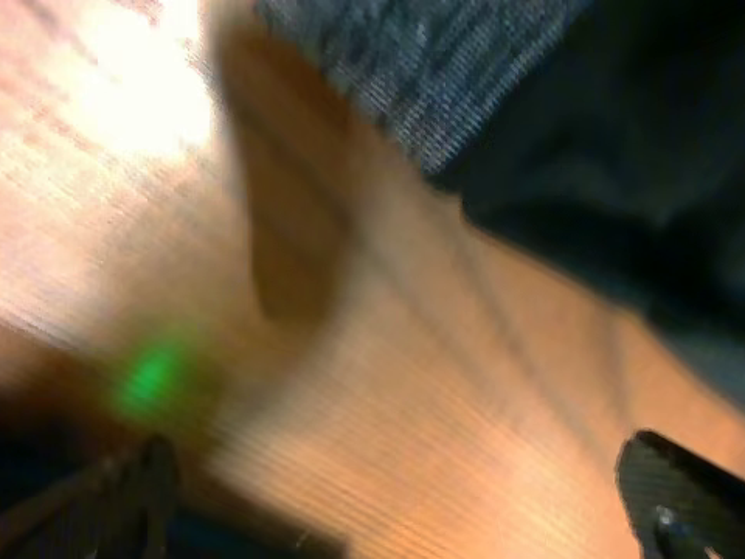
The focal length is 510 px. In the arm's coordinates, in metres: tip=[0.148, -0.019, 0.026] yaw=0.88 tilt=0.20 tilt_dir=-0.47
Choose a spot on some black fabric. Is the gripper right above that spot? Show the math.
Black fabric: at (677, 163)
Spot straight below the gripper: (389, 318)
Gap right in the picture ≈ 0.058 m
Gap up in the picture ≈ 0.043 m
Picture right, in the arm's axes = (cos(yaw), sin(yaw)) = (cos(0.88), sin(0.88)) = (0.637, 0.771)
Picture up, in the arm's axes = (-sin(yaw), cos(yaw)) = (-0.771, 0.637)
Move = gap right × picture right + gap up × picture up = 0.058 × (0.637, 0.771) + 0.043 × (-0.771, 0.637) = (0.004, 0.072) m
New position = tip + move = (0.148, -0.019) + (0.004, 0.072) = (0.152, 0.053) m
Distance to move = √(0.004² + 0.072²) = 0.072 m
Lined up (within 0.02 m)? 0.072 ≥ 0.02, so no
